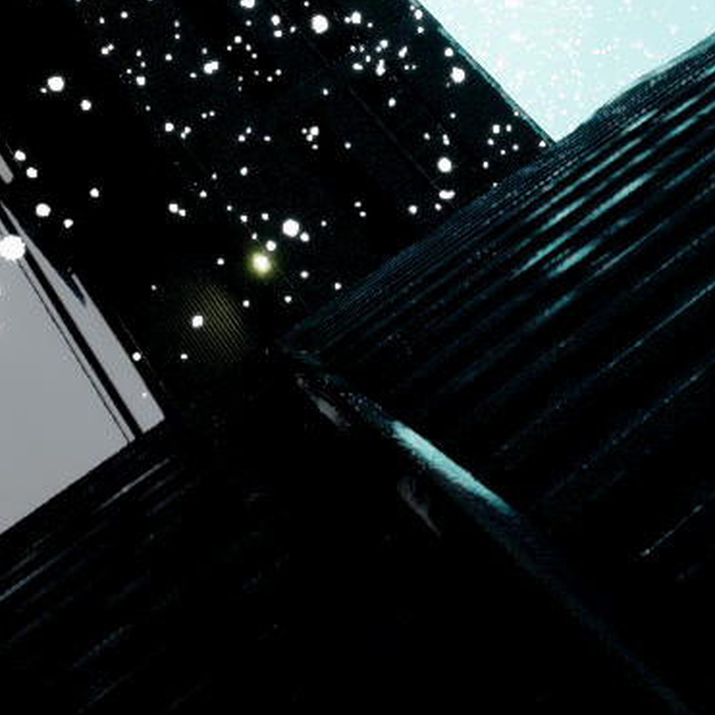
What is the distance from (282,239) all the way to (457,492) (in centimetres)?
1932

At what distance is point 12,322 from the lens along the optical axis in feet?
31.4

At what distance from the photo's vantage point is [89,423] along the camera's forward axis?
10.2 meters

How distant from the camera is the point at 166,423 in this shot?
3488 millimetres

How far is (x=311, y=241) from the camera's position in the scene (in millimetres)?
19901

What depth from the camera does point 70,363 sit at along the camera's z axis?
1134 centimetres

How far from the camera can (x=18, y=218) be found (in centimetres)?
1326

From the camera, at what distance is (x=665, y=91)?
3111mm

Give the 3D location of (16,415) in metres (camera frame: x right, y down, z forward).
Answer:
(-4.28, 0.71, 7.47)

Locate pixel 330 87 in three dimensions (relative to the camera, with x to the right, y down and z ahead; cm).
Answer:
(-97, -948, 2082)

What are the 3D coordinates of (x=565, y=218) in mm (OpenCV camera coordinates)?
(731, -501, 2228)

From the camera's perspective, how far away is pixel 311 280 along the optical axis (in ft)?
64.5

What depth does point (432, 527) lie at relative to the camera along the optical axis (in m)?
1.22
